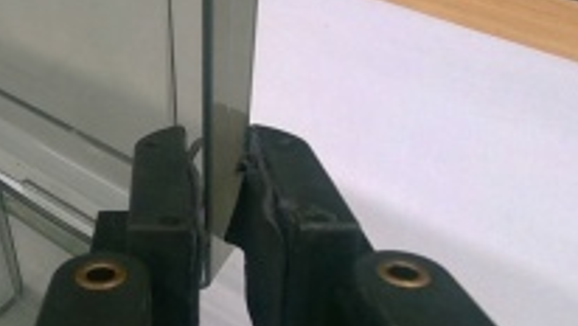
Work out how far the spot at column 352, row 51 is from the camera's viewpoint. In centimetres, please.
25.1 centimeters
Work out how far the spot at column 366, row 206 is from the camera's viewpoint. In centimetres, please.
19.3 centimeters
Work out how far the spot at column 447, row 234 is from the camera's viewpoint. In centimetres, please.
18.9 centimeters
